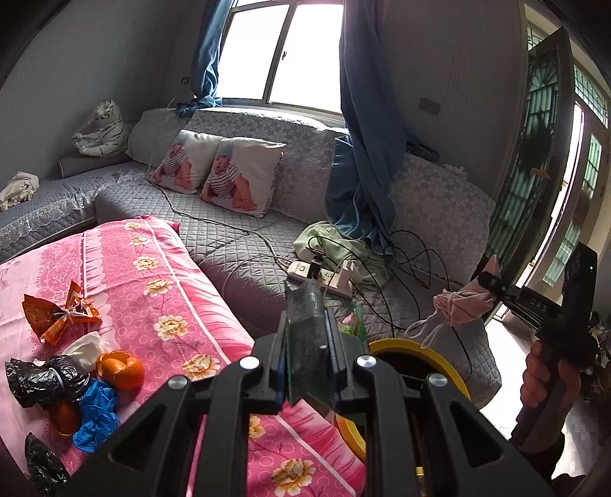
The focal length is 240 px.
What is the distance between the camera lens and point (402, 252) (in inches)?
39.40

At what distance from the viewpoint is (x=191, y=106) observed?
4.355 feet

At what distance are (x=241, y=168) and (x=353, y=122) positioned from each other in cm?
55.5

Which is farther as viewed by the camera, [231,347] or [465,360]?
[465,360]

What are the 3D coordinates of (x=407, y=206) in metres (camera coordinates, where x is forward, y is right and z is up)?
(0.962, 0.453, 0.239)

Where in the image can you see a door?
(542,152)

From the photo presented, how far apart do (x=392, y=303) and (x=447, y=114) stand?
1169 mm

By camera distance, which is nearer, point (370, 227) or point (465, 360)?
point (465, 360)

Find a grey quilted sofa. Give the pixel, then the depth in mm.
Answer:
(237, 244), 773 mm

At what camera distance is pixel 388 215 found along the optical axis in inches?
34.81

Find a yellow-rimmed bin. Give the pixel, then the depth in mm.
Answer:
[412, 346], 409 mm

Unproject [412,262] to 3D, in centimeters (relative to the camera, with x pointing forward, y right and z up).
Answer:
(99.8, 48.7, -1.2)

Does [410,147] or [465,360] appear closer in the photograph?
[465,360]

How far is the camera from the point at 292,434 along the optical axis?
211 mm

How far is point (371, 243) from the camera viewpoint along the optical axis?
811mm

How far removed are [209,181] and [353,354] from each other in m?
1.196

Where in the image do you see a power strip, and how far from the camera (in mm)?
(324, 275), 690 mm

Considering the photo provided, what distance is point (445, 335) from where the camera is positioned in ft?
1.963

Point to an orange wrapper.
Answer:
(57, 313)

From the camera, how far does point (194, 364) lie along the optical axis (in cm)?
25.0

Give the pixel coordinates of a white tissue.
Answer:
(85, 346)

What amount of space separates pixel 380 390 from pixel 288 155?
1.197 m

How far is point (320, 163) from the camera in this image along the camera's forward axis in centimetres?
106.6
